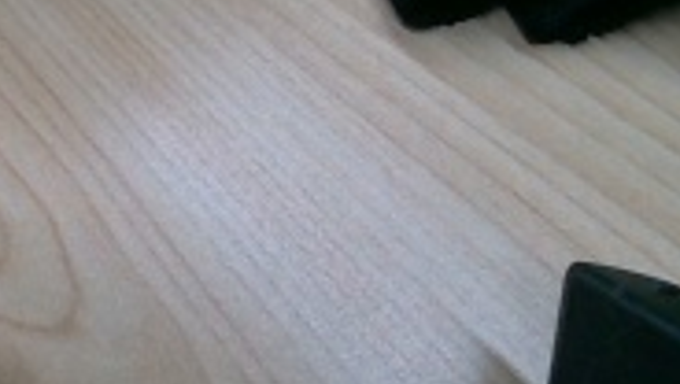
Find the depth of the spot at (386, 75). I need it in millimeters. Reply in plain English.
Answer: The camera is separated from the spot at (386, 75) by 134 millimeters.
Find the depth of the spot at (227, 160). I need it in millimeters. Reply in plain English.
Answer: The camera is separated from the spot at (227, 160) by 120 millimeters.
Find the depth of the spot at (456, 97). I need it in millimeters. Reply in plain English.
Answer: The camera is separated from the spot at (456, 97) by 134 millimeters.
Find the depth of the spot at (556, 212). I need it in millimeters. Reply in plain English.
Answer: The camera is separated from the spot at (556, 212) by 126 millimeters.
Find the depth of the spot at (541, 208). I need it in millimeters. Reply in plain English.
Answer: The camera is separated from the spot at (541, 208) by 126 millimeters.
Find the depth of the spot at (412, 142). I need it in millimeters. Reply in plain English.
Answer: The camera is separated from the spot at (412, 142) by 128 millimeters.
